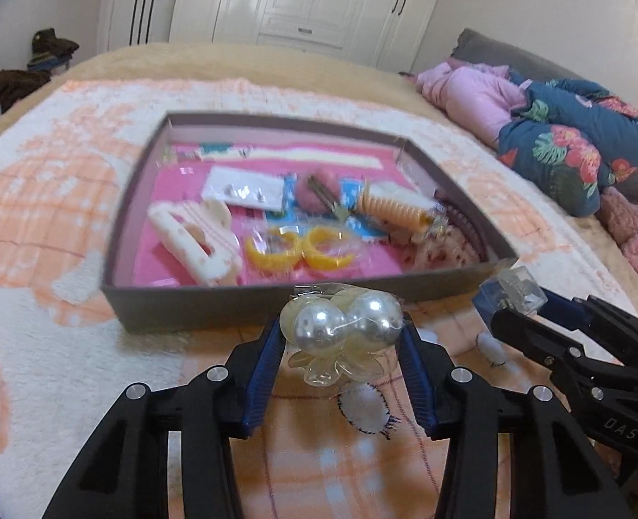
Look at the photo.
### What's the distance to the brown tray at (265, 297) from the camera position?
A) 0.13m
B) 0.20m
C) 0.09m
A) 0.13m

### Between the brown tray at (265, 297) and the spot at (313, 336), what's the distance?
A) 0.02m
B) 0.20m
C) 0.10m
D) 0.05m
D) 0.05m

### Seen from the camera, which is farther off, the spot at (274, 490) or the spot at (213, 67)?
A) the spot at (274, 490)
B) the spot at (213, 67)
B) the spot at (213, 67)

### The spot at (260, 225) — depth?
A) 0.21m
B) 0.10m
A) 0.21m

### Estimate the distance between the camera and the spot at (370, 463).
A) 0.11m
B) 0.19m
A) 0.11m

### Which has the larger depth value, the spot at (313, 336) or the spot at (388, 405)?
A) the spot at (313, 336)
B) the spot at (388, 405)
B) the spot at (388, 405)

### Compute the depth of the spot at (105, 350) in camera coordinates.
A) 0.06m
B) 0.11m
B) 0.11m

